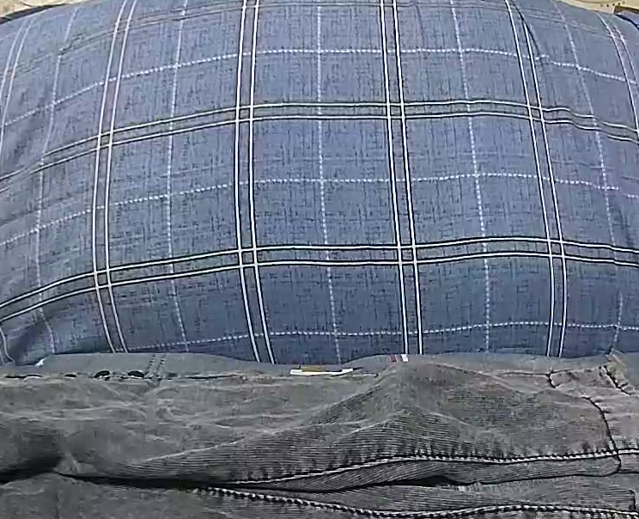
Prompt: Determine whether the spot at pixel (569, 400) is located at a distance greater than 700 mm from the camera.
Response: no

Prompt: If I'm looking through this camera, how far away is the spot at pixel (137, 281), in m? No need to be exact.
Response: Depth: 0.53 m.

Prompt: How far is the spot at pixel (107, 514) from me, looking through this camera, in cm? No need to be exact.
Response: I'd say 25 cm.

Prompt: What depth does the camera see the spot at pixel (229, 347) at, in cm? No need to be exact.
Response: 55 cm or so.

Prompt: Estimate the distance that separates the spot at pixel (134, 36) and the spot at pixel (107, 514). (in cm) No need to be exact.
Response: Straight line: 55 cm.

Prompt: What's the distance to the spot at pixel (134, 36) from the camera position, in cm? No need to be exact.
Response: About 59 cm from the camera.

